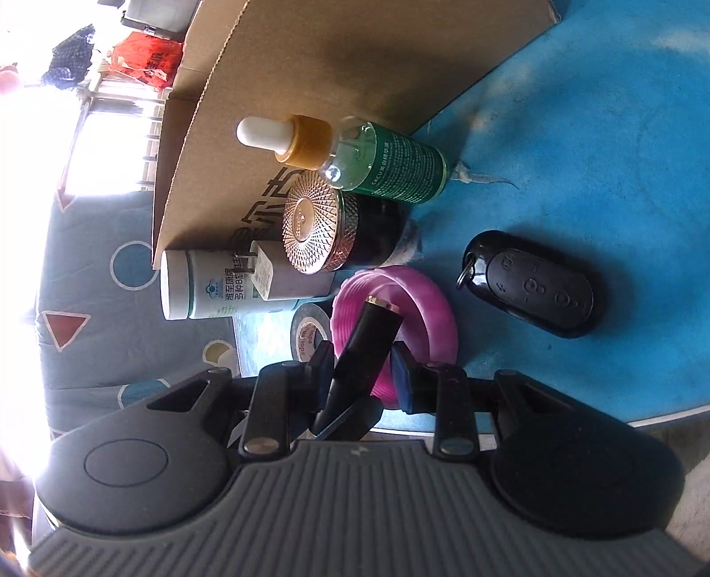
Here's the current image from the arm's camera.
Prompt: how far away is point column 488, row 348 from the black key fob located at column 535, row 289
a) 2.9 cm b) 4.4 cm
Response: b)

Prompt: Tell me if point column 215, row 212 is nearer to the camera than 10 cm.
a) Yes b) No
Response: b)

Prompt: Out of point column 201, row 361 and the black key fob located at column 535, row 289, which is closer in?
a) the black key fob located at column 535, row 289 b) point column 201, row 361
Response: a)

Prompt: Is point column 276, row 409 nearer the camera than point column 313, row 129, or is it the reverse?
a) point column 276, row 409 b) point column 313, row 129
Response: a)

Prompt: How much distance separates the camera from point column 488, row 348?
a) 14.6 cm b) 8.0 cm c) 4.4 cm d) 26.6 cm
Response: a)

